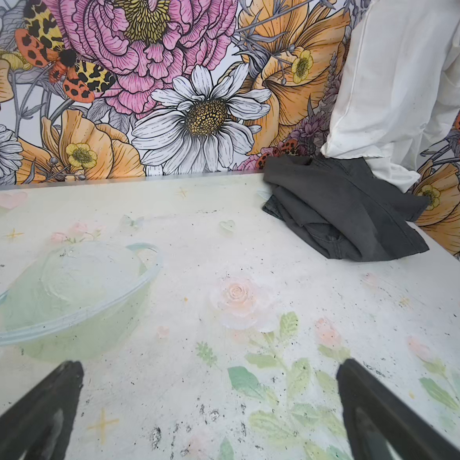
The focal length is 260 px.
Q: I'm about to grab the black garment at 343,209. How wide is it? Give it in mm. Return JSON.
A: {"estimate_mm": 223}
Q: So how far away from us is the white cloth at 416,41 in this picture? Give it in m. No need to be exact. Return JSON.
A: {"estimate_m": 0.46}
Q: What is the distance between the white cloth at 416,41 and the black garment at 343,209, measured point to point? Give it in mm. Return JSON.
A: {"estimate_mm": 295}
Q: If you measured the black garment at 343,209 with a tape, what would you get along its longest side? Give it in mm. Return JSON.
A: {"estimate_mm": 393}
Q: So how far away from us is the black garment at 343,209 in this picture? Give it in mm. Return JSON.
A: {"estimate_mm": 546}
